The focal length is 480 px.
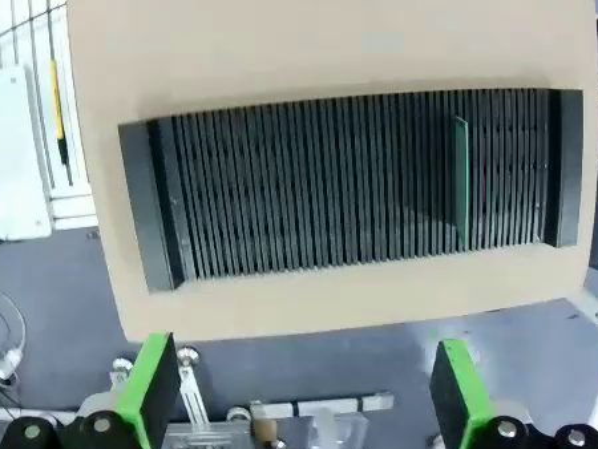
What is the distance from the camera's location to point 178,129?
1.465 ft

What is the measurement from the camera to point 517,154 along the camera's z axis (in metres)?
0.477

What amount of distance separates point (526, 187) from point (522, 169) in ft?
0.073

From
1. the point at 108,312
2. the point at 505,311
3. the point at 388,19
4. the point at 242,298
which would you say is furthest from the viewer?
the point at 505,311

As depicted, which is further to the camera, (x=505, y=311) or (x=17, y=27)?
(x=505, y=311)

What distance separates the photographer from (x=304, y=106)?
0.451 m

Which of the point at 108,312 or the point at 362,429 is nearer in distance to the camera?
the point at 108,312

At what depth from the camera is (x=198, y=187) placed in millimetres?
469

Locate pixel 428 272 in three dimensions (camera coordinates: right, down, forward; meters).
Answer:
(0.151, 0.057, 0.537)

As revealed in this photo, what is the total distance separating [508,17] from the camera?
0.451 m

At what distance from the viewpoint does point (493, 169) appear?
1.566 feet

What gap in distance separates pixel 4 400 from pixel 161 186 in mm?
1757

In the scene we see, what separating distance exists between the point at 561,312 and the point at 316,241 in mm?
1548

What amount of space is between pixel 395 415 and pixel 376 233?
144.9cm

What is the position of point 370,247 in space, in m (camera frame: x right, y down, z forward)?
(0.076, 0.025, 0.501)

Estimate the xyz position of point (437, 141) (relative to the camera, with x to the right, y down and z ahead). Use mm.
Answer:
(143, -85, 469)

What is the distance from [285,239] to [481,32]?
30.8 centimetres

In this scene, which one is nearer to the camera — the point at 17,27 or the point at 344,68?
the point at 344,68

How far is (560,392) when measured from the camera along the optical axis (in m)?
1.784

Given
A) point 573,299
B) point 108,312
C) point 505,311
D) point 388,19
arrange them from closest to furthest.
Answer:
point 388,19, point 573,299, point 108,312, point 505,311

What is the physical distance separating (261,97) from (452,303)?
0.330 meters

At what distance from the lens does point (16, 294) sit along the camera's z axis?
146.7 cm

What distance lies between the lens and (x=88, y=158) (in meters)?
0.474
